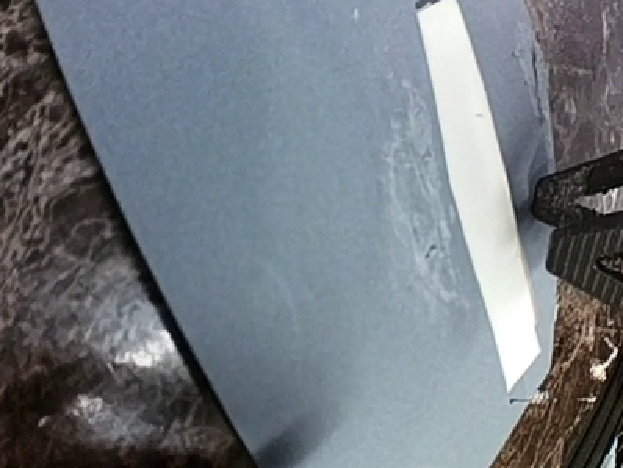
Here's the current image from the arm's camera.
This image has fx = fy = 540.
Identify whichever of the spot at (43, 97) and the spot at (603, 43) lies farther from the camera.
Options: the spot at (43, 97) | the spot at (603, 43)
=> the spot at (603, 43)
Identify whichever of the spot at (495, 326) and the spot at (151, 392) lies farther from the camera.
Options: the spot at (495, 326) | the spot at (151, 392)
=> the spot at (495, 326)
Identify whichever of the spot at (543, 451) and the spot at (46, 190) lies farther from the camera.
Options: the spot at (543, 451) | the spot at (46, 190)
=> the spot at (543, 451)
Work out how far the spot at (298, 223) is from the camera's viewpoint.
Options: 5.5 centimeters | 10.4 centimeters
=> 10.4 centimeters
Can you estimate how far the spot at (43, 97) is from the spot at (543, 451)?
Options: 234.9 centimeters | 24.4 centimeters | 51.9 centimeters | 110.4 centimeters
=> 24.4 centimeters
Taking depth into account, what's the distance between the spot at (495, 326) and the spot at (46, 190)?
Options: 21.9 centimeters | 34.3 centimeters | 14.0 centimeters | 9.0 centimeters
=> 14.0 centimeters
